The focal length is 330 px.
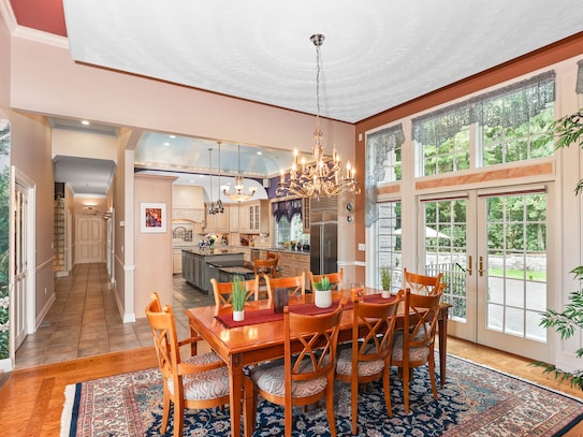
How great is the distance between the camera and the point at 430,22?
111 inches

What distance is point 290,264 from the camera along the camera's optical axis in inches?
311

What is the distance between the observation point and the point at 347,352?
8.59 feet

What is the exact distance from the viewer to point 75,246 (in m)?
13.3

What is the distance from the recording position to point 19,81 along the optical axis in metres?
3.23

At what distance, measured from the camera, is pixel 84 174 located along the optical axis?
29.0 feet

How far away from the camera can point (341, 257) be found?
5.65 metres

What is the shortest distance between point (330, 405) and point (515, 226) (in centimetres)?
297

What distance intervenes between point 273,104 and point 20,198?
3522mm

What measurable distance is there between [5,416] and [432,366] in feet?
11.2

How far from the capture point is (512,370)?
10.9 feet

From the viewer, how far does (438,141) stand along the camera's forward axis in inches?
169

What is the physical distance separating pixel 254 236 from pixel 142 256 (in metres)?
5.19

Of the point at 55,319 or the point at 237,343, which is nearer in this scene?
the point at 237,343

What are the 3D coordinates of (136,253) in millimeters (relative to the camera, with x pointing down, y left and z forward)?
(550, 2410, 5113)

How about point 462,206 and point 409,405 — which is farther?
point 462,206

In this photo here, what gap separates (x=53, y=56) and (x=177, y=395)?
3525 millimetres

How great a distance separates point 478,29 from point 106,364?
4.92m

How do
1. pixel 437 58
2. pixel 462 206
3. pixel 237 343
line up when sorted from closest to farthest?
pixel 237 343
pixel 437 58
pixel 462 206

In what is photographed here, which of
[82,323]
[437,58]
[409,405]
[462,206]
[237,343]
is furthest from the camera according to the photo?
[82,323]

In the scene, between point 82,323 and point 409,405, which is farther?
point 82,323

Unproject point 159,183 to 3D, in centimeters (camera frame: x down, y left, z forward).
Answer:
(-58, 214, 532)

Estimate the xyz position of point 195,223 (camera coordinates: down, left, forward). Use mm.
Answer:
(171, 3125, 10723)
